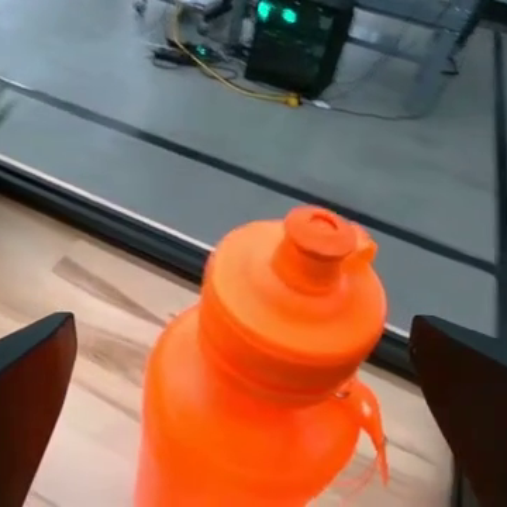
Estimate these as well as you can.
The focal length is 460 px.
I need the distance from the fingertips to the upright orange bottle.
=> 8 mm, roughly.
